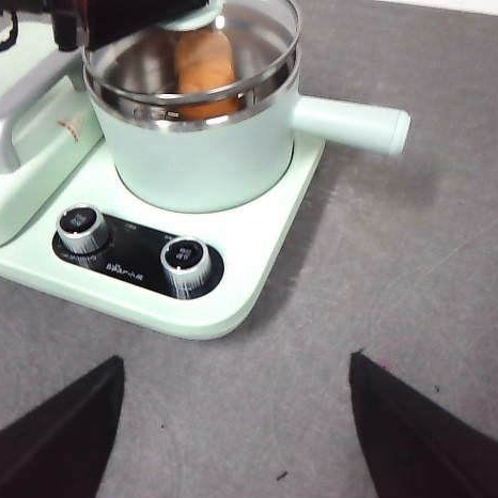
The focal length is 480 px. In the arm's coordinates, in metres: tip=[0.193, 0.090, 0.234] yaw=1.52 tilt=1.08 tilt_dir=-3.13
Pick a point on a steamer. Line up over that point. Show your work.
Steamer: at (200, 139)
Spot straight below the gripper: below the image
Error right in the image ≈ -0.034 m
Error up in the image ≈ 0.208 m
Image right, in the arm's axes = (cos(yaw), sin(yaw)) = (cos(1.52), sin(1.52)) = (0.051, 0.999)
Image up, in the arm's axes = (-sin(yaw), cos(yaw)) = (-0.999, 0.051)
Move = error right × image right + error up × image up = -0.034 × (0.051, 0.999) + 0.208 × (-0.999, 0.051) = (-0.210, -0.023) m
Target = tip + move = (0.193, 0.090) + (-0.210, -0.023) = (-0.017, 0.067) m
Length of the move = √((-0.210)² + (-0.023)²) = 0.211 m
Lined up already (within 0.02 m)? 0.211 ≥ 0.02, so no
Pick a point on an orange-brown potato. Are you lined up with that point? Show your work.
Orange-brown potato: at (202, 65)
Spot straight below the gripper: below the image
Error right in the image ≈ -0.032 m
Error up in the image ≈ 0.268 m
Image right, in the arm's axes = (cos(yaw), sin(yaw)) = (cos(1.52), sin(1.52)) = (0.051, 0.999)
Image up, in the arm's axes = (-sin(yaw), cos(yaw)) = (-0.999, 0.051)
Move = error right × image right + error up × image up = -0.032 × (0.051, 0.999) + 0.268 × (-0.999, 0.051) = (-0.269, -0.018) m
Target = tip + move = (0.193, 0.090) + (-0.269, -0.018) = (-0.076, 0.072) m
Length of the move = √((-0.269)² + (-0.018)²) = 0.270 m
Lined up (within 0.02 m)? 0.270 ≥ 0.02, so no
